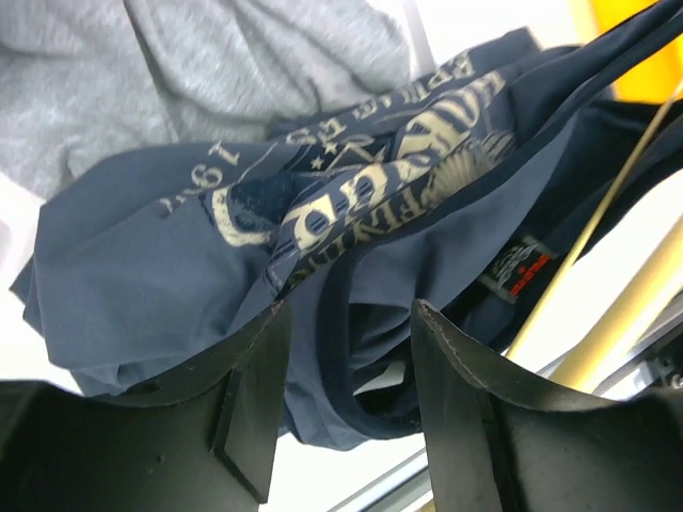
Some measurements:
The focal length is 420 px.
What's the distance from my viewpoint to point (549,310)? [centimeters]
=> 34 cm.
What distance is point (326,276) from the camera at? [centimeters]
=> 20 cm.
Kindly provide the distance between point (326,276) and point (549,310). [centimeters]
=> 23 cm.
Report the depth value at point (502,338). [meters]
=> 0.25 m.
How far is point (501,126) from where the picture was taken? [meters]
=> 0.27 m.
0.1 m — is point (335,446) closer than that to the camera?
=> No.
